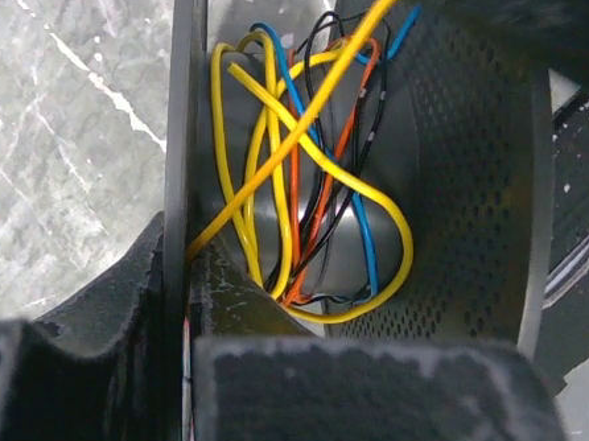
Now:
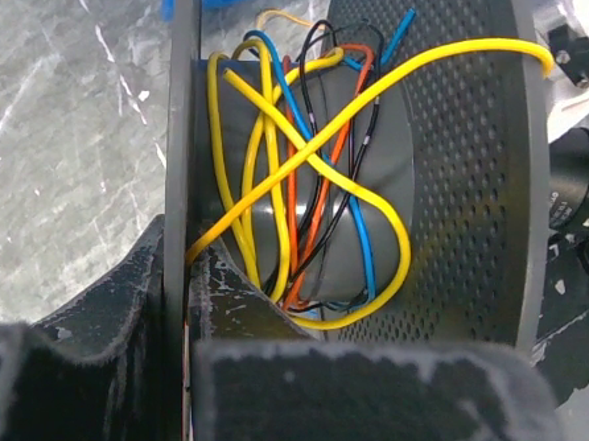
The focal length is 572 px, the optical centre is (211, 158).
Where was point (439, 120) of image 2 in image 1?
moved
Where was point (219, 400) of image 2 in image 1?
on the gripper
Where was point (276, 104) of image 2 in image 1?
moved
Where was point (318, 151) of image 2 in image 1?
moved
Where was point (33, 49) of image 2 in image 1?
out of view
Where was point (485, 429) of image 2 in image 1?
on the gripper
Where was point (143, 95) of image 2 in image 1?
out of view
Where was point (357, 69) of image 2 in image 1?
moved
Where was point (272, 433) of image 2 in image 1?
on the gripper
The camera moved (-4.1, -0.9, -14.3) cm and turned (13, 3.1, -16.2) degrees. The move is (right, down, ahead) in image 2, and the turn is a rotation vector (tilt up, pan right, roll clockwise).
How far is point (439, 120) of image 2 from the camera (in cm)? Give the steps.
Same point in image 1: it moved, so can't triangulate
Depth ≈ 13.7 cm
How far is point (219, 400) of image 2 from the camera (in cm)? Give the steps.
Same point in image 1: it moves with the camera, so can't triangulate
Depth ≈ 3.2 cm
